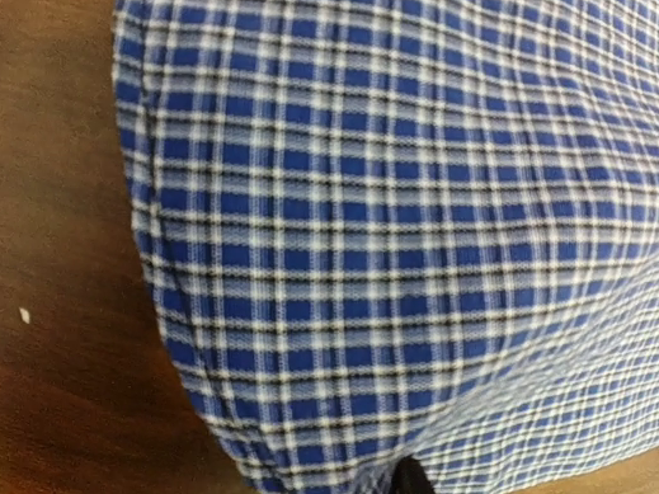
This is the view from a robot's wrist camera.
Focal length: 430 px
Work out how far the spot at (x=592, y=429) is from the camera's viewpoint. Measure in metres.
0.104 metres.

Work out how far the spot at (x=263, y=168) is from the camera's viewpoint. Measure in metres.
0.067 metres.

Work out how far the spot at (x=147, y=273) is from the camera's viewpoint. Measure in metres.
0.068 metres.

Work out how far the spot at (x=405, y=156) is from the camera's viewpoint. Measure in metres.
0.071 metres.

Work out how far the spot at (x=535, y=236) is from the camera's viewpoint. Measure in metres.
0.069 metres.

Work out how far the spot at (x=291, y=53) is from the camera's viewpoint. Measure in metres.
0.065 metres.

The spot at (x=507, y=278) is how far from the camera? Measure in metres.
0.068 metres.

